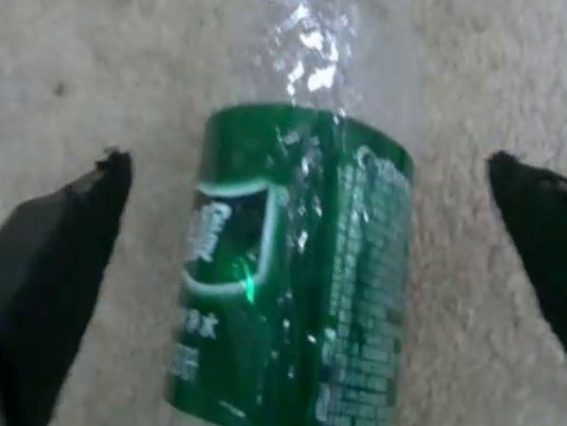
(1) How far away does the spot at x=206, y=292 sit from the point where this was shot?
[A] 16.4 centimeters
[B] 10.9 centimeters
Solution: B
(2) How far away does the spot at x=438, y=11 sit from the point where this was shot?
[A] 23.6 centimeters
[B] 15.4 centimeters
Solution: B
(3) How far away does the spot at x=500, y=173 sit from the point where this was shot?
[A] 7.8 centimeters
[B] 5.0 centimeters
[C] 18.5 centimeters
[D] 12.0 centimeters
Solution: D
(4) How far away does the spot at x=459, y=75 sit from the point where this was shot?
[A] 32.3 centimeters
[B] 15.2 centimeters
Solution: B
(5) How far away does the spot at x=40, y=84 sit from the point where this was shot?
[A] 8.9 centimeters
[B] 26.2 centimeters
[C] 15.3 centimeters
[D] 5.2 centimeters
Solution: C
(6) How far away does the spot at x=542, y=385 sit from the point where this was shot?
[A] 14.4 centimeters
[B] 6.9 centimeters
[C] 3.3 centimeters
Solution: A
